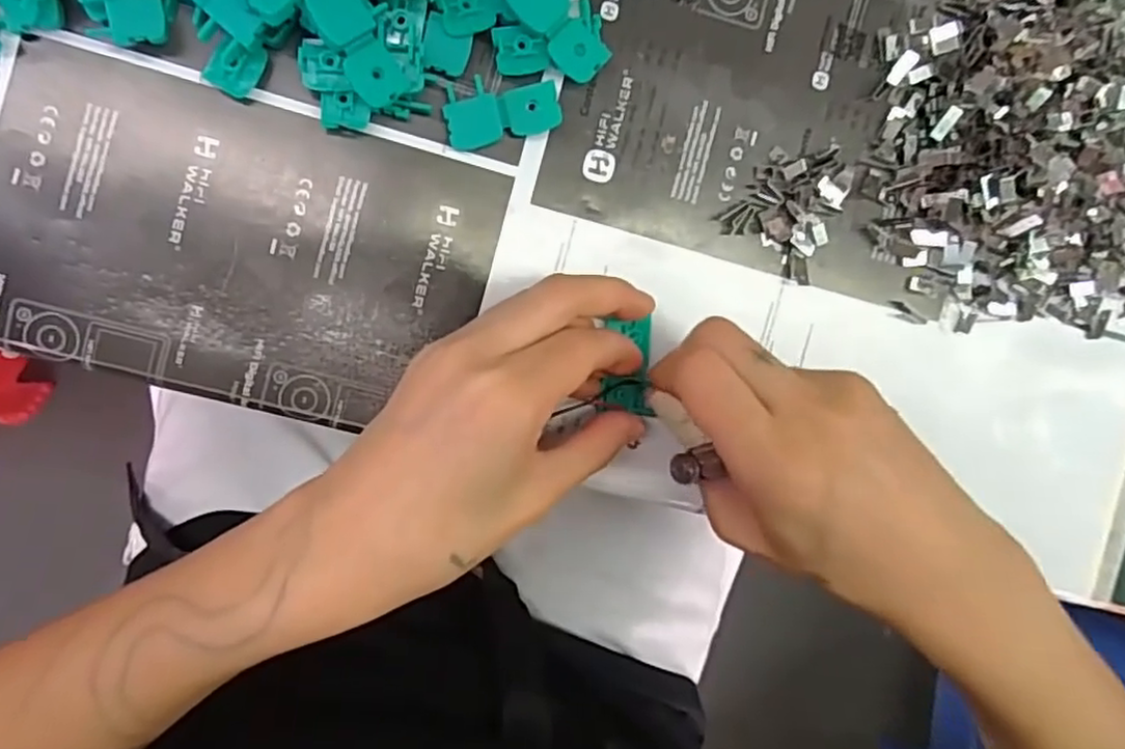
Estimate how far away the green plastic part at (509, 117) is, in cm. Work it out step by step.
Edge pixels: (445, 124), (557, 96)
Actual size ~ 4.4 cm
Size in pixels = sqrt((557 - 445)**2 + (124 - 96)**2) = 115 px
Focal length ~ 690 px
Distance = focal length * actual size / size in pixels = 690 * 4.4 / 115 = 26.4 cm
